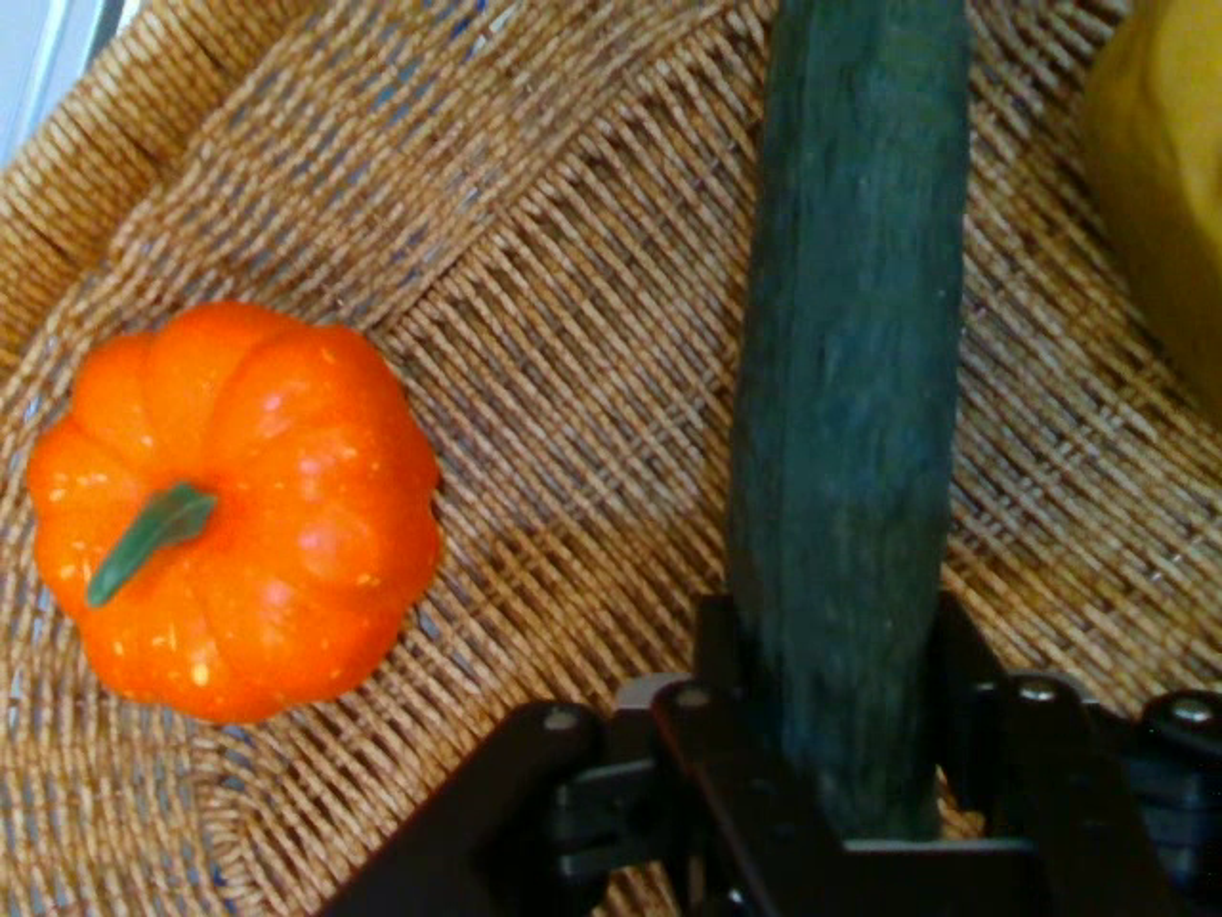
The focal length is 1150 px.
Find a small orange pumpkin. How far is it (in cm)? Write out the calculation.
Position in the image: (230, 507)
Edge pixels: (167, 328), (307, 702)
Size in pixels = √((307 − 167)² + (702 − 328)²) = 399 px
True size ≈ 7.6 cm
Depth = focal length × true size ÷ size in pixels = 1150 × 7.6 ÷ 399 = 21.9 cm
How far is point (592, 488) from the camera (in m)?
0.252
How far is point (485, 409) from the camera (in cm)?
25.7
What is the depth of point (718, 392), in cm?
24.5
